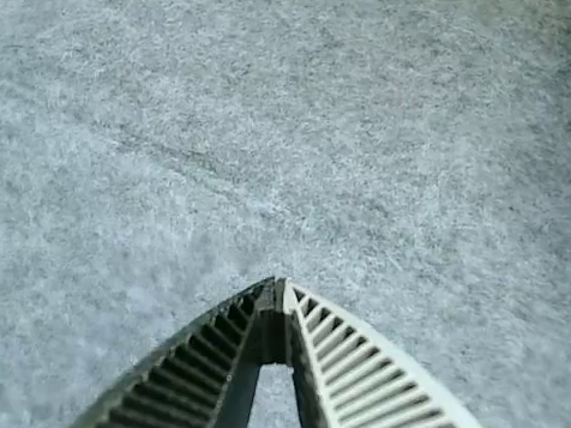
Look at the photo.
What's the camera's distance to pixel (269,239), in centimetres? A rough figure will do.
18 centimetres
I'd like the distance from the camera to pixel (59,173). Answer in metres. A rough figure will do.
0.18 metres
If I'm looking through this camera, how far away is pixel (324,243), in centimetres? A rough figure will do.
18 centimetres
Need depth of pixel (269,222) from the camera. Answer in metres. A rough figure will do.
0.18 metres
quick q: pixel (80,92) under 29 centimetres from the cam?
Yes
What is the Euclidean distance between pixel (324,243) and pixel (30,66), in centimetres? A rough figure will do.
13 centimetres
